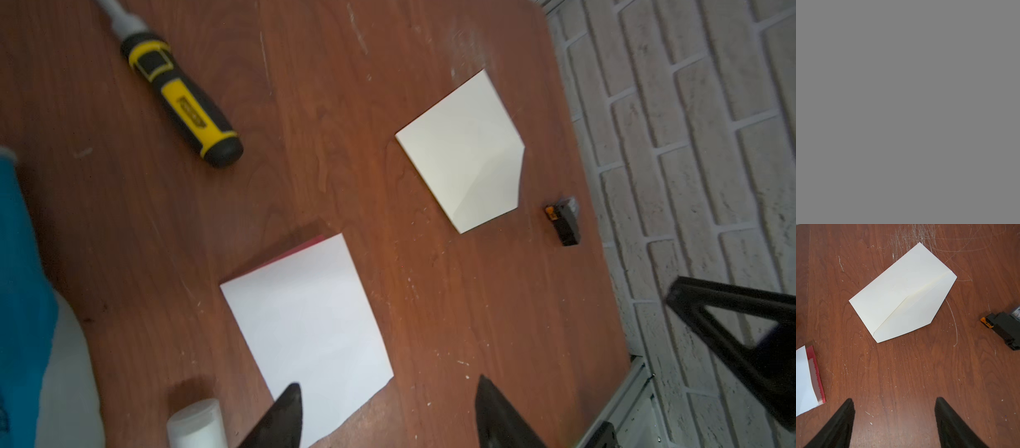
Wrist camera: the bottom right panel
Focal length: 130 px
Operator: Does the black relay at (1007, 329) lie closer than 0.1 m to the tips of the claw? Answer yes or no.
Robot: no
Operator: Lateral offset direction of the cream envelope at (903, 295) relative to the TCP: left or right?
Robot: right
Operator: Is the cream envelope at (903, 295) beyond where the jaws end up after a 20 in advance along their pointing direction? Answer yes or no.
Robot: no
